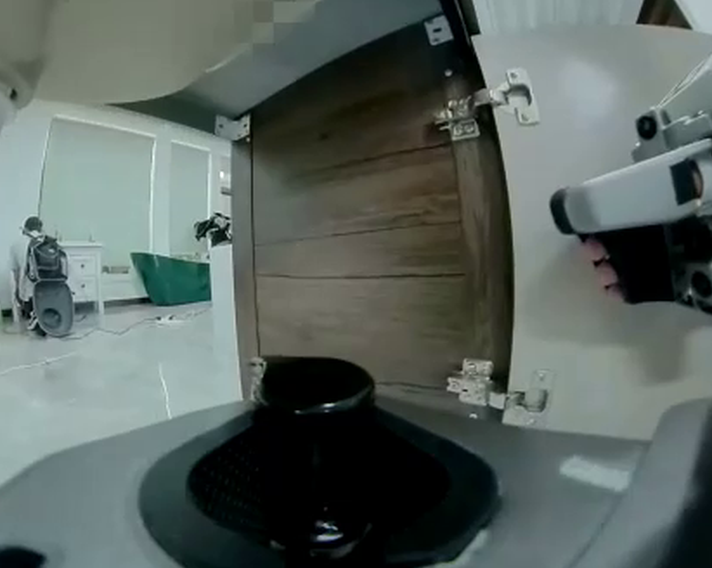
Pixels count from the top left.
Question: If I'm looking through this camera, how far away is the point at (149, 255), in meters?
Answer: 2.409 m.

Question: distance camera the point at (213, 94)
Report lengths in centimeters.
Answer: Roughly 35.2 cm from the viewpoint.

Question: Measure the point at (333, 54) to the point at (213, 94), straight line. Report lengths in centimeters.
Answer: Roughly 22.4 cm in a straight line.

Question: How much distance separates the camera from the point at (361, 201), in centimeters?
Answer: The depth is 33.3 cm.

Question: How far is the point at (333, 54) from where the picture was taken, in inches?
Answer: 12.4 in.

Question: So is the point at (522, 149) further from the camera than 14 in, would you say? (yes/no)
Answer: no

